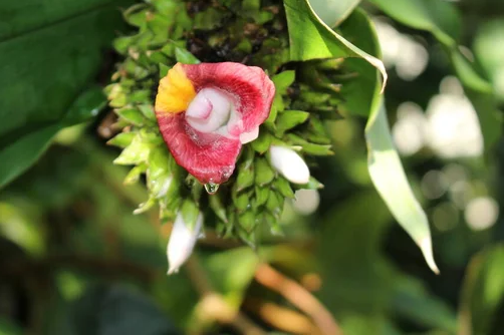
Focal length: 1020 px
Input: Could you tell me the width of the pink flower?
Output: 1.4 in
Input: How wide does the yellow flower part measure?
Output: 0.4 in
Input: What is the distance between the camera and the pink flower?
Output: 12.0 in
